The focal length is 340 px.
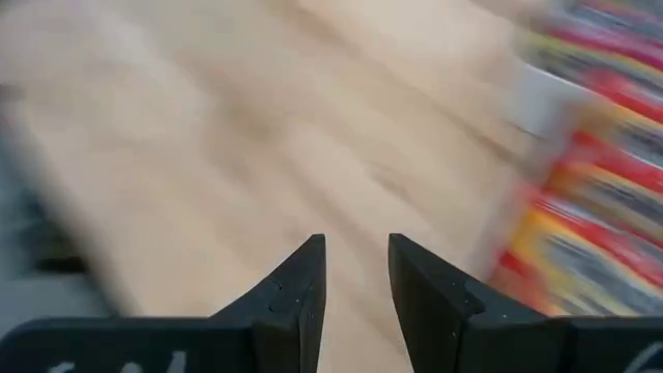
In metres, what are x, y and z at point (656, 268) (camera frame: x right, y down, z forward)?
(0.243, 0.060, 0.248)

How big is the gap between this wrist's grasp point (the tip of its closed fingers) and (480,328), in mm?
57

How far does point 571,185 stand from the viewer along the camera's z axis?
0.28m

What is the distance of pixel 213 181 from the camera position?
1.069 feet

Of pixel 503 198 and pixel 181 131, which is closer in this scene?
pixel 503 198

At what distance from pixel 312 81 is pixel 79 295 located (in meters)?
0.30

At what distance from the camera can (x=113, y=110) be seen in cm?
37.3

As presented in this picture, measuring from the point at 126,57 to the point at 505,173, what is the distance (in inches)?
16.77

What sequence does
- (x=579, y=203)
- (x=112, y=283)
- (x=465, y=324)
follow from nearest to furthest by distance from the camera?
(x=465, y=324)
(x=579, y=203)
(x=112, y=283)

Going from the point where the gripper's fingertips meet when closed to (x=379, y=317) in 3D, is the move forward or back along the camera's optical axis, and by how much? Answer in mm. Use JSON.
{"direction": "forward", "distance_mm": 158}

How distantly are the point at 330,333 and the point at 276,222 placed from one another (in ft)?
0.34

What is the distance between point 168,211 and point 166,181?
0.03 meters

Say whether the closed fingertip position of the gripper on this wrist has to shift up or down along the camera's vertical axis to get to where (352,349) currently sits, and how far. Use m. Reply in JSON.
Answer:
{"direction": "down", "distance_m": 0.108}

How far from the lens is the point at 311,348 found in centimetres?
7.3

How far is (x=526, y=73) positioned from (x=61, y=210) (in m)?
0.48

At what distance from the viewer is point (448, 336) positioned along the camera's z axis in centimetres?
6.4

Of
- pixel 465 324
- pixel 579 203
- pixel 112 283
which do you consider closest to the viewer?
pixel 465 324

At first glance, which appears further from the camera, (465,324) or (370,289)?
(370,289)

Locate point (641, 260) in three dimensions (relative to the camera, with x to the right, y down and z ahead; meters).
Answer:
(0.235, 0.054, 0.251)

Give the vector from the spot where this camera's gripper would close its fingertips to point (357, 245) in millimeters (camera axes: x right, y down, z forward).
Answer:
(14, 29, 178)

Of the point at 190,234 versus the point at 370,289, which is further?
the point at 190,234

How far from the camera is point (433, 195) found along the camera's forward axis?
0.951ft

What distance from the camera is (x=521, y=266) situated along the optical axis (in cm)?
26.3

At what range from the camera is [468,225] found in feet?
0.91

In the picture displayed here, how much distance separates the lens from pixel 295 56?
0.35m

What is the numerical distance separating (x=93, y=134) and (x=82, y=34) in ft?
0.49

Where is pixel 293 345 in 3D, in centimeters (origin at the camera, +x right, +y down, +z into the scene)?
(-0.6, 2.6, 5.6)
